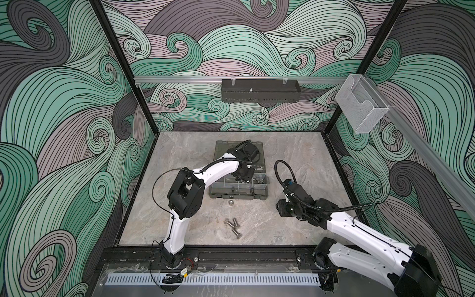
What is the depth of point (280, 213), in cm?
71.2
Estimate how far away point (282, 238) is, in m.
0.812
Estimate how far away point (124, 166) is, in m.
0.929
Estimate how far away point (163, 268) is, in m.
0.725
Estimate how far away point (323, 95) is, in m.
1.071
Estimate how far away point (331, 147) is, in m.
1.220
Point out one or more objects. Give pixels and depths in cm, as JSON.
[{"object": "white slotted cable duct", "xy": [190, 279], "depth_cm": 71.3}, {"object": "black base rail", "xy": [113, 256], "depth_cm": 76.9}]
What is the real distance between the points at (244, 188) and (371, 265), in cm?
56.7
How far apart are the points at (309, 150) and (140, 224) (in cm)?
101.9
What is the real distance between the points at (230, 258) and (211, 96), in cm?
84.6
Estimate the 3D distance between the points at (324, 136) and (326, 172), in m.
0.338
